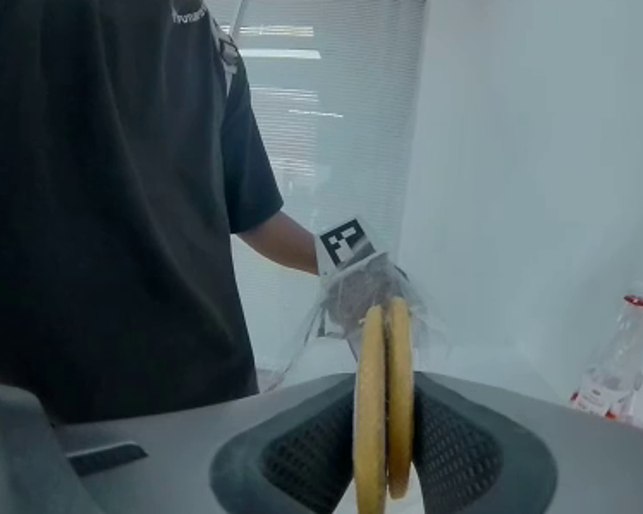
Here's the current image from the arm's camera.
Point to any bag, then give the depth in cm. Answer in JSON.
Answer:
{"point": [358, 298], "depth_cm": 30.3}
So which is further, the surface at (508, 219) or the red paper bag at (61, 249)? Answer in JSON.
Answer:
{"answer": null}
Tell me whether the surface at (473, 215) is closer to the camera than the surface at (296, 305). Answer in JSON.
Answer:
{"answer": true}
